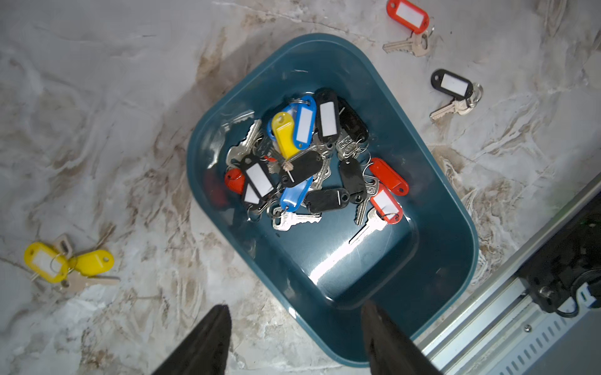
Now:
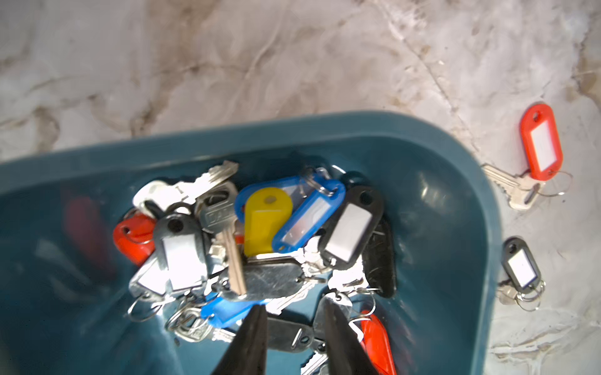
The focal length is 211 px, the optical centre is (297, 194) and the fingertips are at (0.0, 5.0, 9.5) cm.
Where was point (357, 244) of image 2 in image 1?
[336, 122]
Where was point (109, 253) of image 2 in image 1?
[227, 194]
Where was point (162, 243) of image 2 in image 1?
[246, 174]
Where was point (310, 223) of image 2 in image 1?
[307, 125]
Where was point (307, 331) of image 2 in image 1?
[342, 190]
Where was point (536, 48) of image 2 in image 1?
out of view
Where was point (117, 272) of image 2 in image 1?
[235, 202]
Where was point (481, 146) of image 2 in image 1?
[374, 38]
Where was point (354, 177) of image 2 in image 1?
[316, 91]
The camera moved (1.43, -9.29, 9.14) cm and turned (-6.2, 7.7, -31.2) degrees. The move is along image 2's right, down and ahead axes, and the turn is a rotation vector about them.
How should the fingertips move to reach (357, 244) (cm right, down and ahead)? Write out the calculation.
Same point in image 1: (336, 122)
Lens distortion: small, but non-square pixels can throw off triangulation
Depth ≈ 11.7 cm
Right of the camera ≈ 3.3 cm
Down from the camera ≈ 2.6 cm
From the fingertips = (right, down, depth) - fingertips = (3.3, 2.6, 11.7) - (0.0, 5.0, 9.5) = (3.3, -2.4, 2.2) cm
Would the fingertips close on that exact spot? no
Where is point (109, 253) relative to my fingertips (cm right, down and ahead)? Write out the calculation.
Same point in image 1: (227, 194)
Lens distortion: small
With the camera's turn undone = (227, 194) rotated by (6.2, -7.7, 31.2) degrees = (211, 125)
Parallax in y = 125 - 253 = -128 px
Pixels from centre = 125 - 194 = -69 px
Depth = (focal length * move down - pixels from centre * move ahead) / parallax = (211 * (-9.29) - (-69) * 9.14) / (-128) = (-1960.19 - (-630.66)) / (-128) = -1329.53 / (-128) = 10.4 cm
Right of the camera ≈ -9.2 cm
Down from the camera ≈ 2.7 cm
From the fingertips = (right, down, depth) - fingertips = (-9.2, 2.7, 10.4) - (0.0, 5.0, 9.5) = (-9.2, -2.3, 0.9) cm
Would the fingertips close on that exact spot? no
